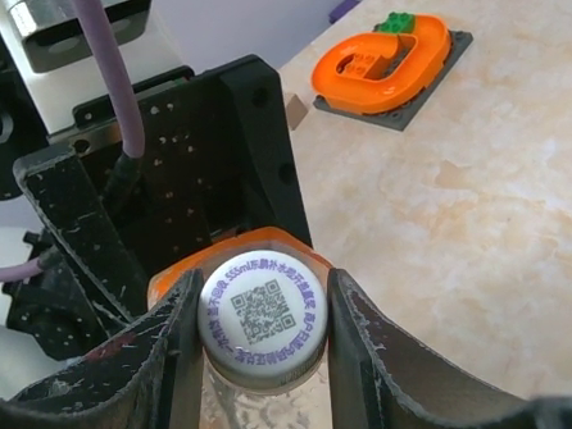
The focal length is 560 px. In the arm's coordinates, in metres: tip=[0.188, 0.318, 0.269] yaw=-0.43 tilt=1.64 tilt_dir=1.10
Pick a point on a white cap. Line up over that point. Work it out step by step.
White cap: pixel (263, 311)
Spot straight below the gripper: below the image
Offset right in the image: about 0.007 m
Offset up in the image: about -0.020 m (measured parallel to the ground, though from here the point appears above the landing spot)
Image right, in the arm's axes = (cos(yaw), sin(yaw)) = (cos(-0.43), sin(-0.43)) = (0.909, -0.417)
Image up, in the arm's axes = (-sin(yaw), cos(yaw)) = (0.417, 0.909)
Move = offset right * image right + offset up * image up = 0.007 * (0.909, -0.417) + (-0.020) * (0.417, 0.909) = (-0.002, -0.021) m
New position = tip + move = (0.188, 0.318) + (-0.002, -0.021) = (0.186, 0.297) m
Distance to move = sqrt((-0.002)^2 + (-0.021)^2) = 0.021 m
Lined up before the move (within 0.02 m)? 0.021 >= 0.02, so no
